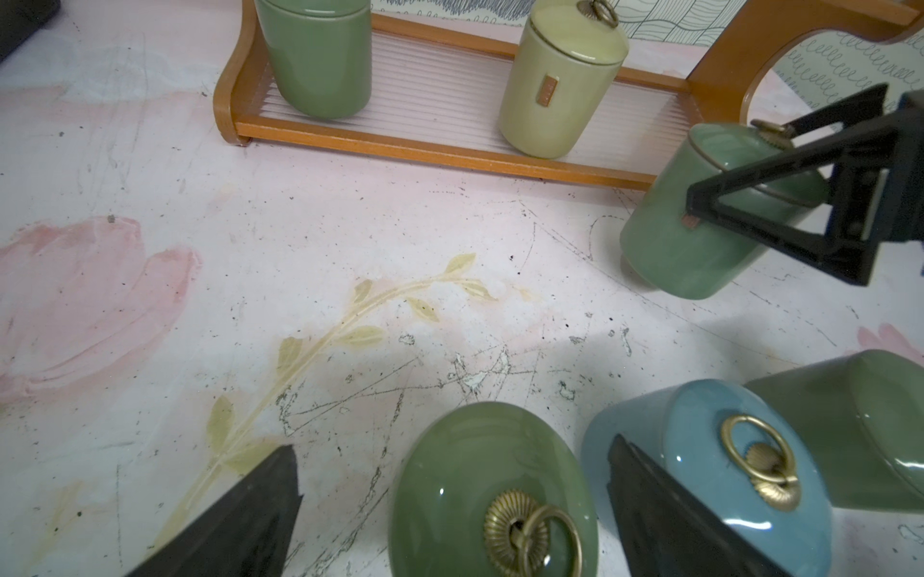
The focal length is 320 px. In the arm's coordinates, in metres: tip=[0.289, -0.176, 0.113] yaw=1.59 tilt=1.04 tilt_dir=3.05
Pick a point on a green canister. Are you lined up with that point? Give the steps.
Green canister: at (479, 464)
Where the gripper would land if lowered vertically: (445, 468)
Error right in the picture ≈ 0.012 m
Error up in the picture ≈ 0.002 m
Picture right, in the arm's axes = (cos(yaw), sin(yaw)) = (cos(1.59), sin(1.59)) = (-0.019, 1.000)
Picture up, in the arm's axes = (-sin(yaw), cos(yaw)) = (-1.000, -0.019)
Move = error right × picture right + error up × picture up = 0.012 × (-0.019, 1.000) + 0.002 × (-1.000, -0.019) = (-0.002, 0.012) m
New position = tip + move = (0.289, -0.176) + (-0.002, 0.012) = (0.287, -0.164) m
Distance to move = √((-0.002)² + 0.012²) = 0.012 m
Lined up (within 0.02 m)? 0.012 < 0.02, so yes
